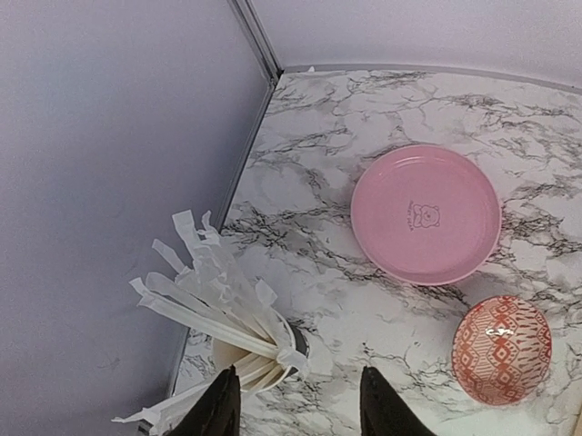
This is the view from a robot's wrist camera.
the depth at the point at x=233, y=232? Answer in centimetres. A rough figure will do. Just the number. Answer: 47
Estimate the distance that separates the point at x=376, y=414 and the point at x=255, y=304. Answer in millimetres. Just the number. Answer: 162
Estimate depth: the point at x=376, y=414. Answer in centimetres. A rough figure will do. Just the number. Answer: 7
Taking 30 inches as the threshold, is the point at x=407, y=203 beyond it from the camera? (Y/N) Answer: N.
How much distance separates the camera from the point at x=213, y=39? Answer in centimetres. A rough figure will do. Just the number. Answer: 45
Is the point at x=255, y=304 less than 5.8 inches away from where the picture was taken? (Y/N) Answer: N.
